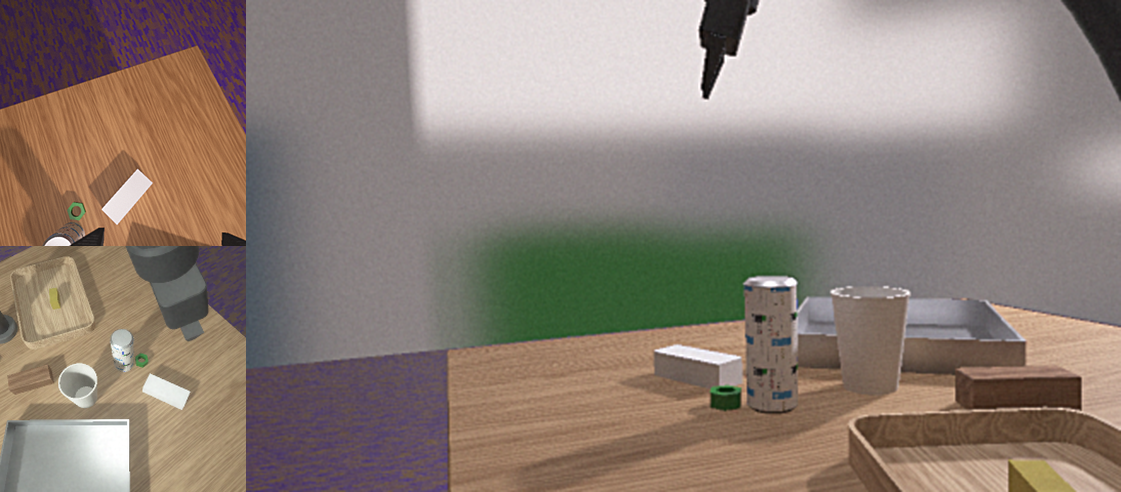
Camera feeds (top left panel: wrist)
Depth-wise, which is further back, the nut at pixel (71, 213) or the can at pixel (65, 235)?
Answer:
nut
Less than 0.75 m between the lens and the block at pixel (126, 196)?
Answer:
Yes.
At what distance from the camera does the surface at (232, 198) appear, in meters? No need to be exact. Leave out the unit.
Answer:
0.49
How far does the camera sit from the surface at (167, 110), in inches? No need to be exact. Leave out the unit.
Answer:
21
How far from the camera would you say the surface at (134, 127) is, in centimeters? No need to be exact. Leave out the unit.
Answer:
53
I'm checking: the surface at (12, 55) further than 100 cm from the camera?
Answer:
Yes.
